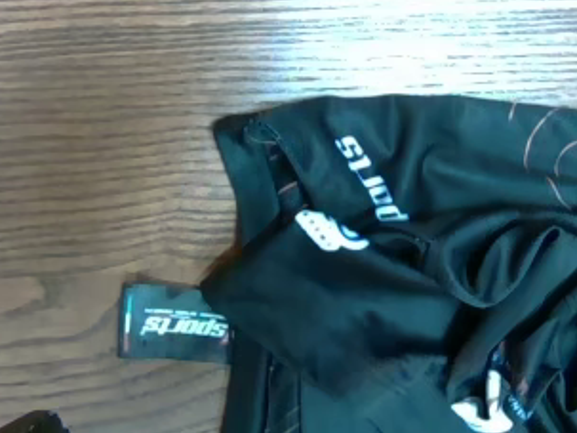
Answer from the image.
the small dark tag width (real)	1 inch.
the small dark tag depth	10 inches.
